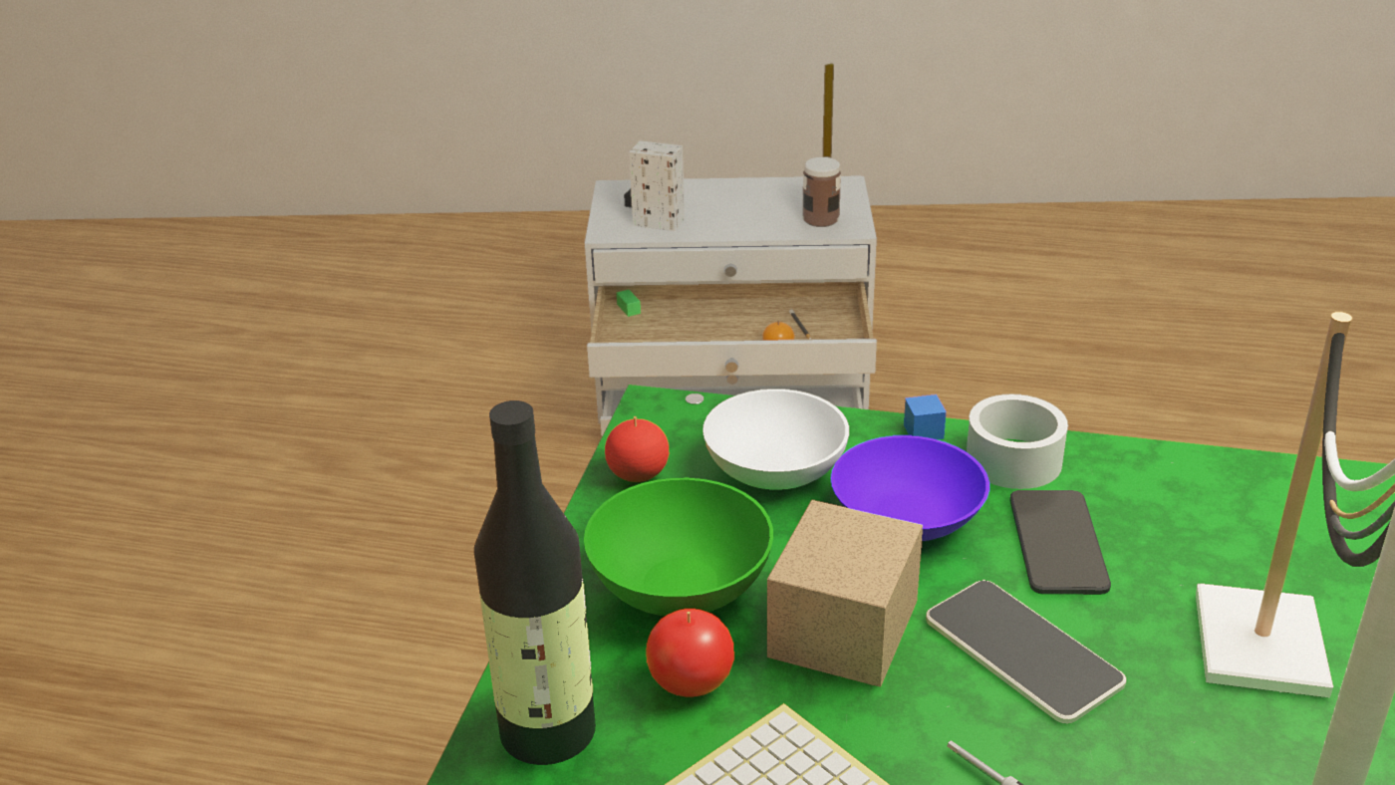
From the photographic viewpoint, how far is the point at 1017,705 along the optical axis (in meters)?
1.143

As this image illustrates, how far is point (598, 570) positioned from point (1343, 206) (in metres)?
3.405

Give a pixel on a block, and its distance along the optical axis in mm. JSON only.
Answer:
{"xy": [925, 416], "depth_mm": 1438}

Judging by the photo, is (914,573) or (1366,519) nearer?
(914,573)

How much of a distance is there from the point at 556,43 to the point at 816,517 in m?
2.836

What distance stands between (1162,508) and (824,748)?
0.462 m

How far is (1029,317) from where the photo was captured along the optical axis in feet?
11.493

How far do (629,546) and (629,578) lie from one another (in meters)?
0.034

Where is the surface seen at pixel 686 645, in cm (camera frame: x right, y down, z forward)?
(-0.9, 19.8, 112.4)

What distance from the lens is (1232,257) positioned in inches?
147.11

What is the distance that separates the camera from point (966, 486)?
4.436ft

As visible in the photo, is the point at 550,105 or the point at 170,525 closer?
the point at 170,525

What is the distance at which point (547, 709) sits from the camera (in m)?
1.072

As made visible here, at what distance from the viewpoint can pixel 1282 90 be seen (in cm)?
385.3

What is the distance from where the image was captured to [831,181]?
9.506ft

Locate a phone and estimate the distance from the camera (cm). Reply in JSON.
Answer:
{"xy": [1059, 543], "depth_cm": 129.9}

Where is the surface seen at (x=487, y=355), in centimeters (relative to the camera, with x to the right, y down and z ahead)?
(-50.1, -8.9, 341.8)

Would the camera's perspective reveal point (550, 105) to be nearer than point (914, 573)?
No

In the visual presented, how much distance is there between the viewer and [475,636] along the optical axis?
2.591m
